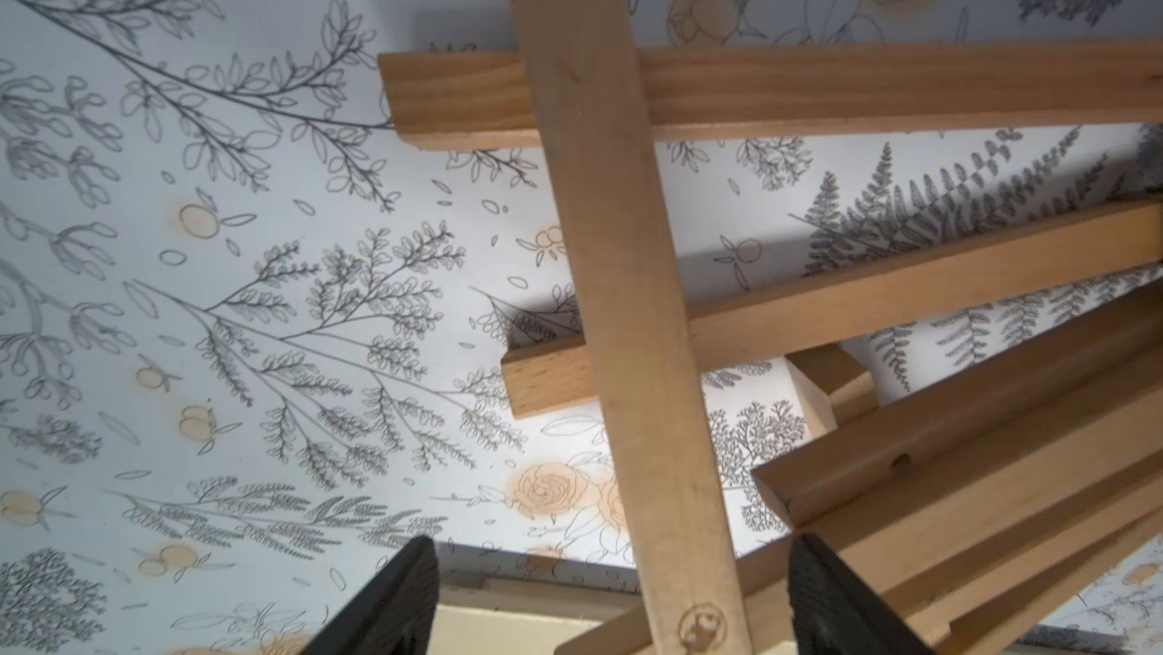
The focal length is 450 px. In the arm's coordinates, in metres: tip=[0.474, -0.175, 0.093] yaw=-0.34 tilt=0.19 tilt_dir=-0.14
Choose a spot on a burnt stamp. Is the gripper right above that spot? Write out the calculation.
Burnt stamp: pixel (702, 631)
Spot straight below the gripper: (578, 394)
Error right in the picture ≈ 0.018 m
Error up in the picture ≈ -0.011 m
Picture right, in the arm's axes = (cos(yaw), sin(yaw)) = (cos(-0.34), sin(-0.34)) = (0.943, -0.333)
Picture up, in the arm's axes = (-sin(yaw), cos(yaw)) = (0.333, 0.943)
Move = error right × picture right + error up × picture up = 0.018 × (0.943, -0.333) + (-0.011) × (0.333, 0.943) = (0.013, -0.016) m
New position = tip + move = (0.474, -0.175) + (0.013, -0.016) = (0.487, -0.191) m
Length of the move = √(0.013² + (-0.016)²) = 0.021 m
Lined up (within 0.02 m)? 0.021 ≥ 0.02, so no
